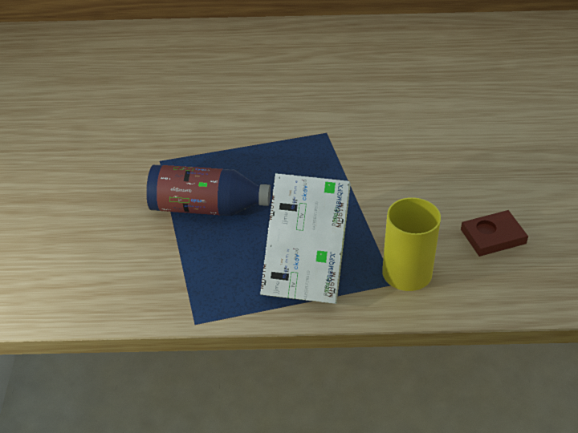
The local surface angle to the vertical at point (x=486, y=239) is 90 deg.
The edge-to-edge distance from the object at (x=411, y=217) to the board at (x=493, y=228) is 3 in.
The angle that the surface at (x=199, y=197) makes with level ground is 64 deg.
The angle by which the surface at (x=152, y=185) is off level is 42 deg.
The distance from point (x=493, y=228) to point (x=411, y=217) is 6 in.
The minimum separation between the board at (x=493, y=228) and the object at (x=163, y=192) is 11 in.
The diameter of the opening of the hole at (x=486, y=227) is 1 in.
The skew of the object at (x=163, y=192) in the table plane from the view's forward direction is 82 deg.
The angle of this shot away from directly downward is 46 deg.
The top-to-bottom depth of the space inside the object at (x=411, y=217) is 4 in.
